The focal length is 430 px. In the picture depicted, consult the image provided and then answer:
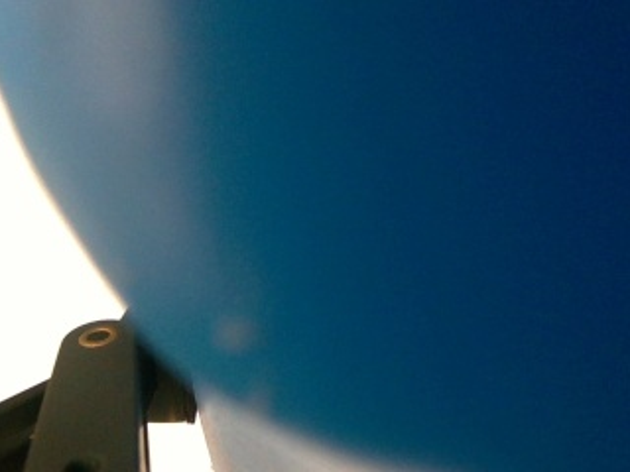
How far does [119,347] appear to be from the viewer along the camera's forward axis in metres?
0.072

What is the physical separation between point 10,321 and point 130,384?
284 mm

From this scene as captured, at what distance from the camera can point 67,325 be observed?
277mm

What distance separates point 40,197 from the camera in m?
0.338

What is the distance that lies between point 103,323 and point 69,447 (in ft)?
0.101

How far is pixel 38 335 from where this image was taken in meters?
0.273

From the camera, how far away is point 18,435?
62 millimetres

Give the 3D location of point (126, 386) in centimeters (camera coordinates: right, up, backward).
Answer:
(-2.9, -2.3, -6.3)

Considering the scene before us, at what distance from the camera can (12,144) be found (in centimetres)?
37.3

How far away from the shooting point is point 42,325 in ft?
0.907

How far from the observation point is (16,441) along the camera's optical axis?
61 mm

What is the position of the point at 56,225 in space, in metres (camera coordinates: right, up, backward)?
(-0.206, 0.009, -0.322)

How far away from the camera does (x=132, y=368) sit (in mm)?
67

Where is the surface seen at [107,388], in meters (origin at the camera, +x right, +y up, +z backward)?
(-0.031, -0.023, -0.062)
